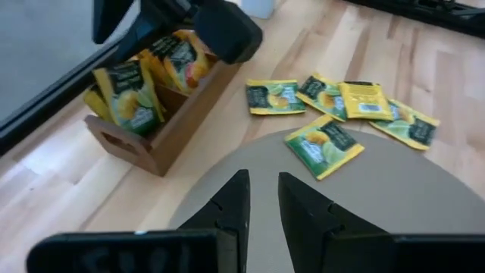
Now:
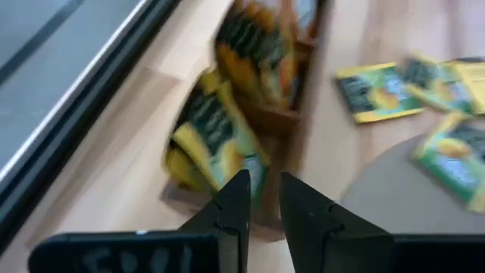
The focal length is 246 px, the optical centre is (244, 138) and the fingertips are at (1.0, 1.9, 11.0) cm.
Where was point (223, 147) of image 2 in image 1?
[127, 93]
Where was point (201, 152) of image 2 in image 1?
[107, 88]
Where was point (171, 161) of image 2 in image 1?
[89, 94]
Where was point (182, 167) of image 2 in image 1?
[96, 99]
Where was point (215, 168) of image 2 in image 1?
[114, 101]
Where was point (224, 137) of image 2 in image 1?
[129, 87]
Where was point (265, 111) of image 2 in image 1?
[170, 91]
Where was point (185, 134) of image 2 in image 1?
[100, 74]
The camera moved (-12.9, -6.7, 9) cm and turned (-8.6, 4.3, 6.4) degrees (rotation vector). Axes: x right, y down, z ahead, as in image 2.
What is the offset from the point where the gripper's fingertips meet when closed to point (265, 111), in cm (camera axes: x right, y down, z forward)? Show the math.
Match in image 1: (170, 91)
Lens distortion: small
With the camera's turn undone = (170, 91) rotated by (8.6, -4.3, -6.4) degrees = (139, 60)
Parallax in x = 139 - 265 = -126 px
Pixels from centre = 139 - 244 = -105 px
Depth = (focal length * move right - pixels from centre * move ahead) / parallax = (246 * (-12.9) - (-105) * 9) / (-126) = (-3173.4 - (-945)) / (-126) = -2228.4 / (-126) = 17.7 cm
Right of the camera = (x - centre x) * depth / focal length = (265 - 244) * 17.7 / 246 = 1.5 cm
Down from the camera = (y - centre y) * depth / focal length = (111 - 138) * 17.7 / 246 = -1.9 cm
Offset = (right, down, depth) - fingertips = (1.5, -1.9, 17.7) - (1.0, 1.9, 11.0) = (0.5, -3.8, 6.7) cm
Between the fingers? no
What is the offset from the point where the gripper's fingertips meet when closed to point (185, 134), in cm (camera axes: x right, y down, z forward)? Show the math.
Match in image 1: (100, 74)
Lens distortion: small
With the camera's turn undone = (100, 74) rotated by (8.6, -4.3, -6.4) degrees = (57, 48)
Parallax in x = 57 - 185 = -128 px
Pixels from centre = 57 - 244 = -187 px
Depth = (focal length * move right - pixels from centre * move ahead) / parallax = (246 * (-12.9) - (-187) * 9) / (-128) = (-3173.4 - (-1683)) / (-128) = -1490.4 / (-128) = 11.6 cm
Right of the camera = (x - centre x) * depth / focal length = (185 - 244) * 11.6 / 246 = -2.8 cm
Down from the camera = (y - centre y) * depth / focal length = (134 - 138) * 11.6 / 246 = -0.2 cm
Offset = (right, down, depth) - fingertips = (-2.8, -0.2, 11.6) - (1.0, 1.9, 11.0) = (-3.8, -2.1, 0.6) cm
Between the fingers? maybe
